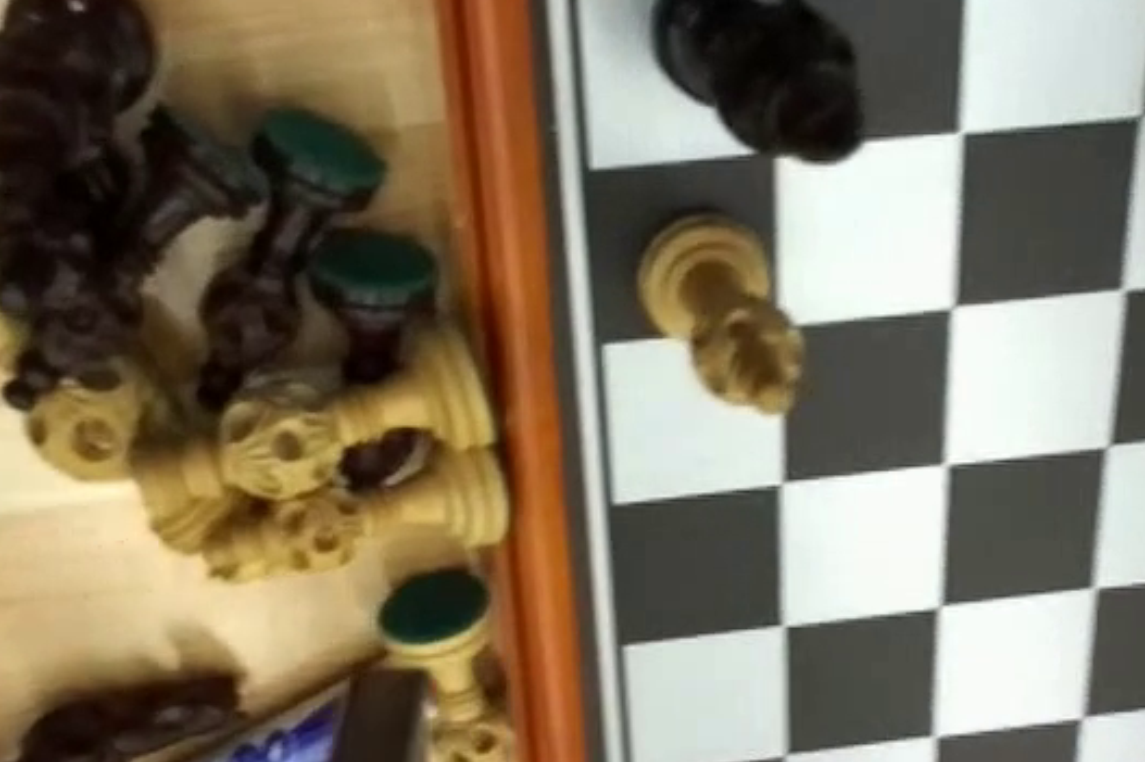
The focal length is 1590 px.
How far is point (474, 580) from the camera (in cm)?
37.9
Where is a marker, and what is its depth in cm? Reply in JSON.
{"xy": [281, 750], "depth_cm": 38.8}
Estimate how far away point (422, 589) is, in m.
0.379
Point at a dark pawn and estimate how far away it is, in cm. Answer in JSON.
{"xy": [755, 51], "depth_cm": 26.8}
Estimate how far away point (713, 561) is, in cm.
37.5
